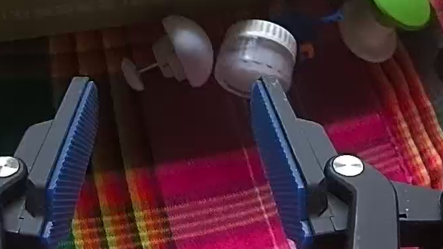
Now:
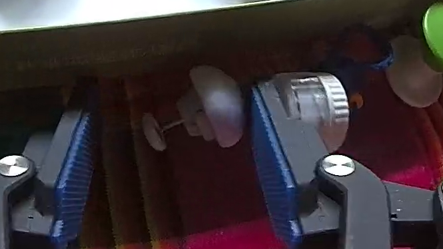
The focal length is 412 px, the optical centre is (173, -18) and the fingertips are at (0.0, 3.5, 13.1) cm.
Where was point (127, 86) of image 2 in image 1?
[105, 37]
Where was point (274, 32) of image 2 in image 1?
out of view
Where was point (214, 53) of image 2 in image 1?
[180, 6]
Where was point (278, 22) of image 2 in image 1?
out of view
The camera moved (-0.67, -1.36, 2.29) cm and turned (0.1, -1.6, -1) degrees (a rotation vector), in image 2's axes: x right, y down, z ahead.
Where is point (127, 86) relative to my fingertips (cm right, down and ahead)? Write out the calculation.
In image 1: (105, 37)
Lens distortion: small
Corrected for the turn = (105, 37) rotated by (-0.1, 1.6, 1) degrees = (116, 36)
Parallax in y = 36 - 86 = -50 px
Pixels from centre = 36 - (-18) = 54 px
Depth = (focal length × move down - pixels from centre × move ahead) / parallax = (412 × (-1.36) - 54 × 2.29) / (-50) = (-560.32 - 123.66) / (-50) = -683.98 / (-50) = 13.7 cm
Right of the camera ≈ -1.6 cm
Down from the camera ≈ 3.6 cm
Offset = (right, down, depth) - fingertips = (-1.6, 3.6, 13.7) - (0.0, 3.5, 13.1) = (-1.6, 0.1, 0.6) cm
Between the fingers? maybe
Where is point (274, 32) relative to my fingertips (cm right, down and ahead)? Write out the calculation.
In image 1: out of view, so can't triangulate
Depth by eye ≈ 13.1 cm
Right of the camera = (x - centre x) × depth / focal length = (274 - 173) × 13.1 / 412 = 3.2 cm
Down from the camera = (y - centre y) × depth / focal length = (32 - (-18)) × 13.1 / 412 = 1.6 cm
Offset = (right, down, depth) - fingertips = (3.2, 1.6, 13.1) - (0.0, 3.5, 13.1) = (3.2, -1.9, 0.0) cm
Between the fingers? maybe
